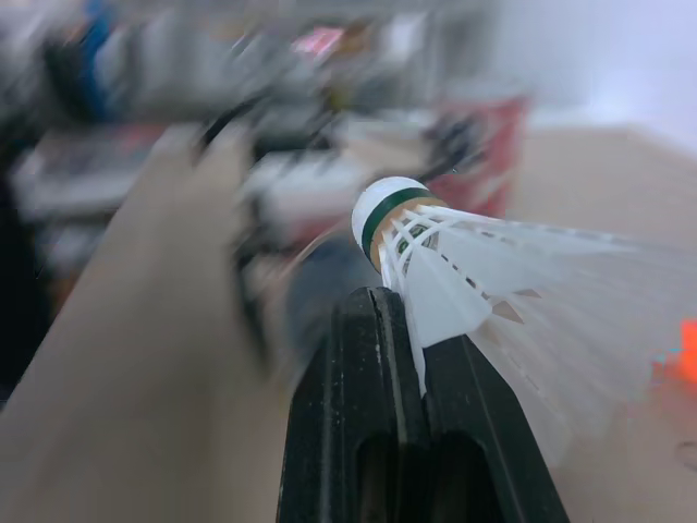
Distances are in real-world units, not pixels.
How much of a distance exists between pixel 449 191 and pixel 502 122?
2.36 inches

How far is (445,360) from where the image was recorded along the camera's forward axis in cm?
6.4

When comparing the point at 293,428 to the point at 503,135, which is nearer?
the point at 293,428

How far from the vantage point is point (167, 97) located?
268mm

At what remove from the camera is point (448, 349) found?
6.6 cm

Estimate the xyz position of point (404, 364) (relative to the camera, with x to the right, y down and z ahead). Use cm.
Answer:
(0.8, 1.5, 6.3)

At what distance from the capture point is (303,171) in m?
0.241

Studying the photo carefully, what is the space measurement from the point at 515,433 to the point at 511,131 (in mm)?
296

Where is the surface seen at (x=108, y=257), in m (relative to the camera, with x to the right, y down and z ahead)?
(-0.220, -0.005, 0.384)

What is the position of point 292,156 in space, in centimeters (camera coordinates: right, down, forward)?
(-3.4, -6.3, 25.0)

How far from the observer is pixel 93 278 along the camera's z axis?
359mm

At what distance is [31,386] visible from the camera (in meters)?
0.259

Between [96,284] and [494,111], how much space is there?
1.111ft

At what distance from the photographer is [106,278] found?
0.359 m

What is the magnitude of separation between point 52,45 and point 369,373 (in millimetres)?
305

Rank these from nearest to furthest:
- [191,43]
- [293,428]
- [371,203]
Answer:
[293,428] → [371,203] → [191,43]

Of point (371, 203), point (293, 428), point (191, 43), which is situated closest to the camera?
point (293, 428)

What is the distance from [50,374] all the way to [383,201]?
0.871 ft

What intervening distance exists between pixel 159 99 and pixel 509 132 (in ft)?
0.786

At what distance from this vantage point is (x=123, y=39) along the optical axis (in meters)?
0.250

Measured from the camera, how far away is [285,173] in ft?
0.786

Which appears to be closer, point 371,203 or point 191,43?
point 371,203

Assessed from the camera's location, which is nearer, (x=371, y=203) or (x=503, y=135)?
(x=371, y=203)
